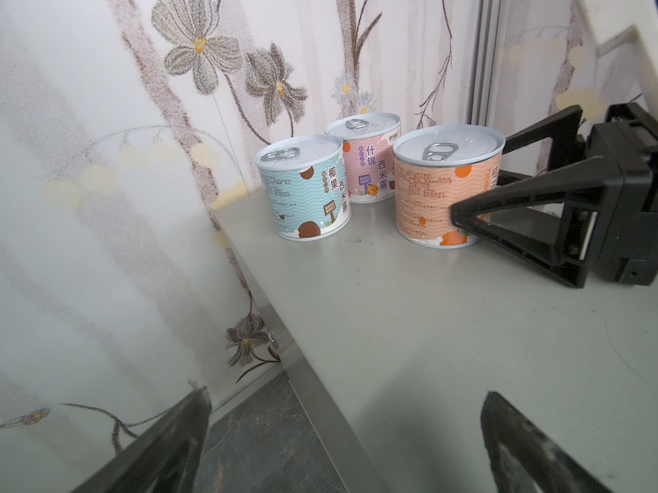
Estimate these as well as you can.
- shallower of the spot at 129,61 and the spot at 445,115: the spot at 129,61
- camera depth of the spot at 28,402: 37.0 cm
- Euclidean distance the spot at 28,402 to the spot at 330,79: 58.9 cm
